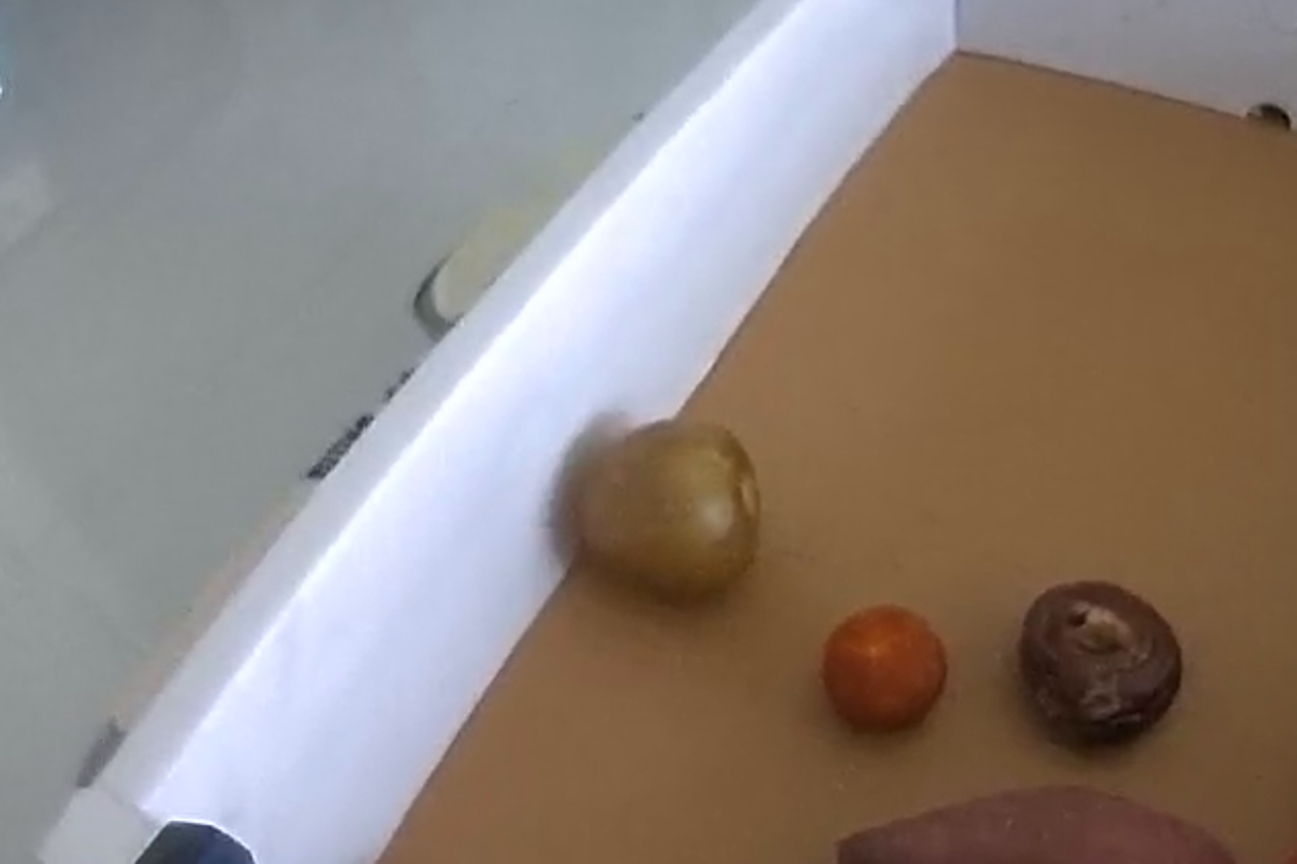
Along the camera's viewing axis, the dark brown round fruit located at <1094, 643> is thirty centimetres out.
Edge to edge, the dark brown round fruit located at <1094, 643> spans four centimetres.
